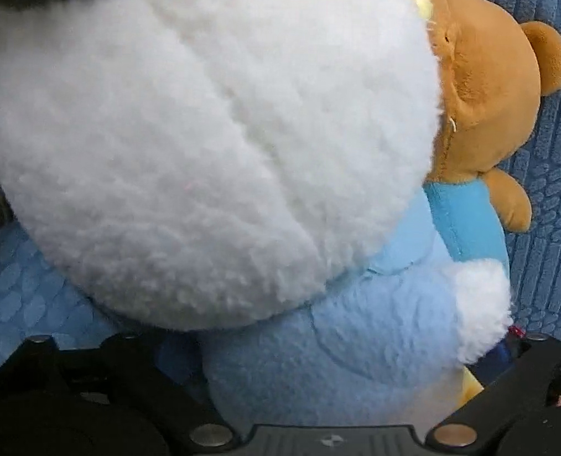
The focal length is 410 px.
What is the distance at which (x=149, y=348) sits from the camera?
9.8 centimetres

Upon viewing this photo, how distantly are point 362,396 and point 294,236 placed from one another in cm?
5.4

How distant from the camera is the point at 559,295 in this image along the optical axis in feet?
0.87

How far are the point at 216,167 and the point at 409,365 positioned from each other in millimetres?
73

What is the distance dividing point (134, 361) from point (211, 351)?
3.0cm

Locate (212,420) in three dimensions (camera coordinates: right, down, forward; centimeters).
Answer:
(-1.3, 3.4, 6.9)

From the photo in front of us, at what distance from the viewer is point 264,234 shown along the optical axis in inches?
3.10

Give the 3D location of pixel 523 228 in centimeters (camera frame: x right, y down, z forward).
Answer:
(15.9, 0.1, 24.1)

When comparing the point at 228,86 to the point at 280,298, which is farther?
the point at 280,298

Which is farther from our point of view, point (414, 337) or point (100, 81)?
point (414, 337)

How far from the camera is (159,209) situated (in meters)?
0.07

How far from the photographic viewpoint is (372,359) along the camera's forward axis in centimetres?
10.4

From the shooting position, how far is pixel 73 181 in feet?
0.23

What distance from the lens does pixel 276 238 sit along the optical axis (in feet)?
0.26

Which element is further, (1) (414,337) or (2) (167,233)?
(1) (414,337)

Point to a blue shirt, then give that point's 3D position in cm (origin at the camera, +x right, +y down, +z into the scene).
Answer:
(471, 220), at (10.0, -0.4, 20.3)

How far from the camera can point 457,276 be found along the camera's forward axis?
0.11m
